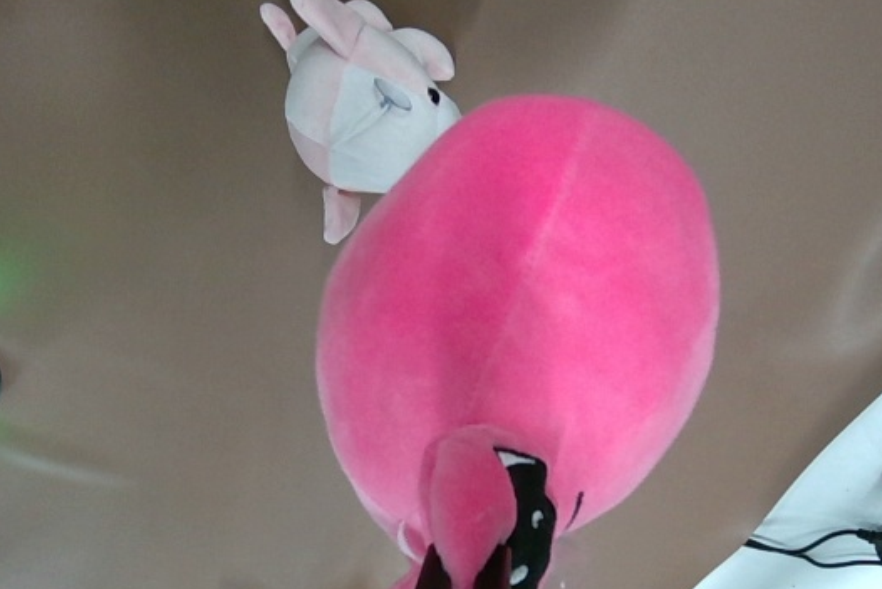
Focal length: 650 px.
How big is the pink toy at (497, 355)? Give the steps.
Real size ≈ 16.0 cm
Endpoints: (369, 511), (670, 148)
Size in pixels = √((670 - 369)² + (511 - 148)²) = 472 px
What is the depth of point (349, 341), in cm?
21.1
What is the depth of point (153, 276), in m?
0.662
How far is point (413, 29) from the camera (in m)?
0.489
